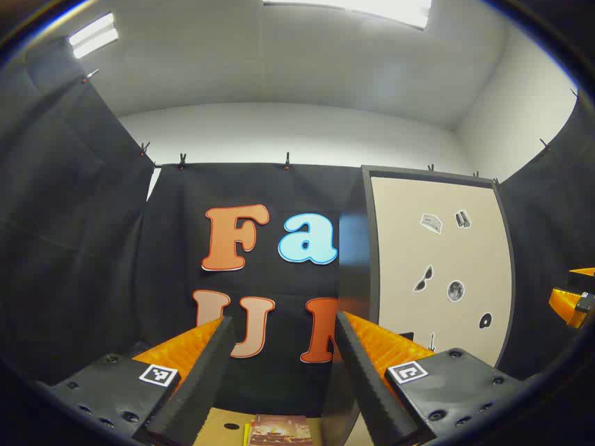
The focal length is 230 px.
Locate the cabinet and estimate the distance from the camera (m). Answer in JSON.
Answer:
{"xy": [437, 268], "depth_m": 0.325}

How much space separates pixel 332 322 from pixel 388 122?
218.7 centimetres

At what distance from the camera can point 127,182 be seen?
2.396 ft

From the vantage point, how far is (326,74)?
1692mm

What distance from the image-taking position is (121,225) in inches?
26.83

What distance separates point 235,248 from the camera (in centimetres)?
82.8

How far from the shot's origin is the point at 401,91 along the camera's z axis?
1649mm

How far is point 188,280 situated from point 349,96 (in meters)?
2.348

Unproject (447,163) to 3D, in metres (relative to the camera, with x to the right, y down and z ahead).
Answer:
(1.414, -0.604, 1.668)

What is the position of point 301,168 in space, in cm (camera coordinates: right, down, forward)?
(2.2, -29.7, 103.2)

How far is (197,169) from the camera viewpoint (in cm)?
98.4

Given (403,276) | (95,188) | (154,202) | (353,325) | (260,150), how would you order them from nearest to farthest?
(353,325)
(403,276)
(95,188)
(154,202)
(260,150)

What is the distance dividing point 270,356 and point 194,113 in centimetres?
257.1

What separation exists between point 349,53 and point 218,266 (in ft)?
6.969

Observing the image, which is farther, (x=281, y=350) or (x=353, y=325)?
(x=281, y=350)

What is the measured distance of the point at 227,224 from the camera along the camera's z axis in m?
0.870

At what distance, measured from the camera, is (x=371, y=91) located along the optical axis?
1.803 metres

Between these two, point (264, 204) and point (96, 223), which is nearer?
point (96, 223)

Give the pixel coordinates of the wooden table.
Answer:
(218, 428)
